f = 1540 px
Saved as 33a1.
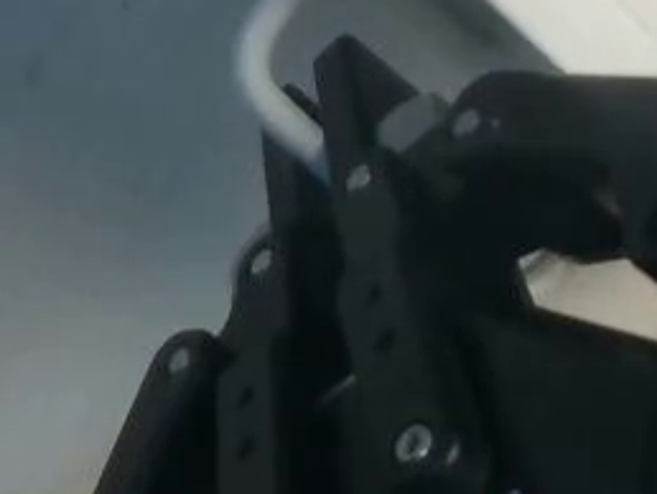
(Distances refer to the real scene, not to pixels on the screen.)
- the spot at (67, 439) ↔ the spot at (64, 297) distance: 5.1 centimeters
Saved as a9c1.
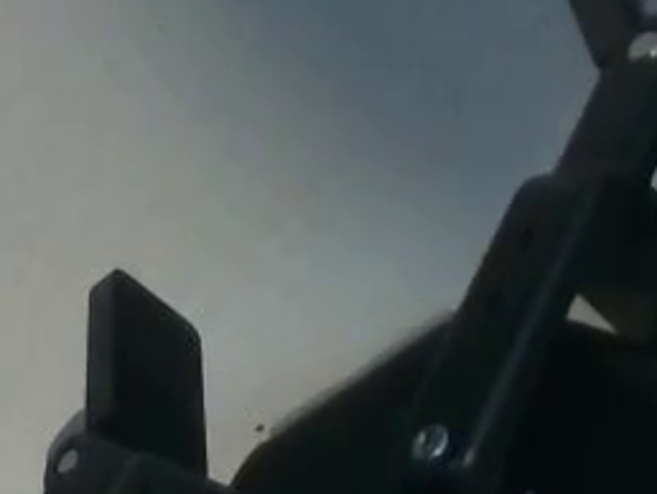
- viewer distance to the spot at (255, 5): 50.5 centimeters
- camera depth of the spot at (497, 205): 53.8 centimeters
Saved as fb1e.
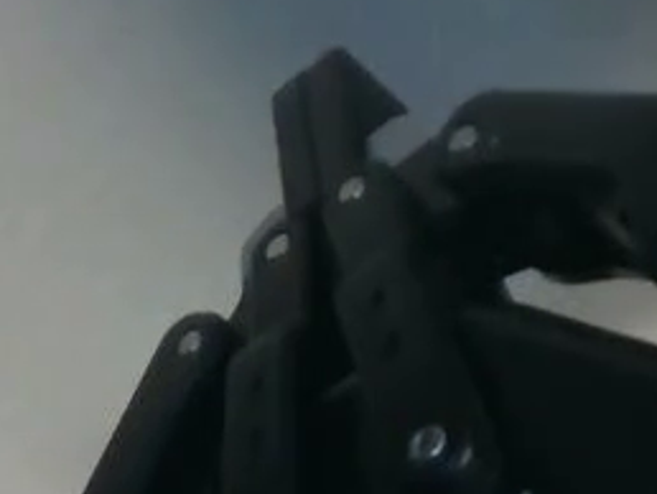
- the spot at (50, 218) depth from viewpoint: 50.0 centimeters
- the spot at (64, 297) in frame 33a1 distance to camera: 51.7 centimeters
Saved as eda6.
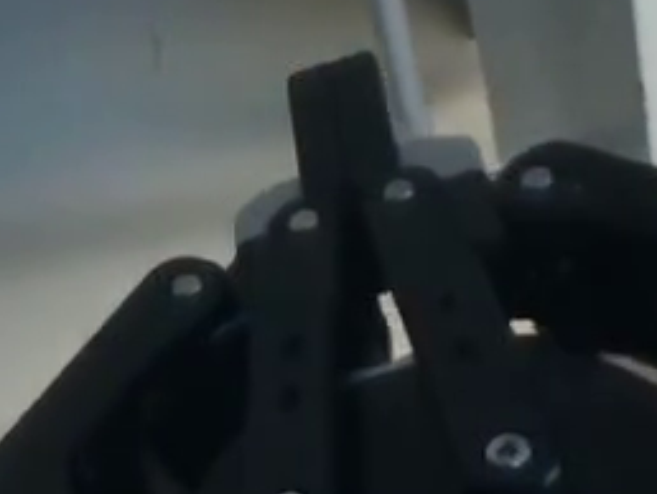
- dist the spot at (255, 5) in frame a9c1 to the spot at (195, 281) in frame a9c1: 9.2 centimeters
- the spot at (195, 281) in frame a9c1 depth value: 51.7 centimeters
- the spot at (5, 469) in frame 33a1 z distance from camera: 52.3 centimeters
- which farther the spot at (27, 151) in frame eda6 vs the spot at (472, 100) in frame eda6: The spot at (472, 100) in frame eda6
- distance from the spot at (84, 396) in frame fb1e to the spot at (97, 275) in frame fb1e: 4.2 centimeters
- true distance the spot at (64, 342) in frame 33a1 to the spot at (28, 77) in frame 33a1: 9.0 centimeters
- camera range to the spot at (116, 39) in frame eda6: 51.8 centimeters
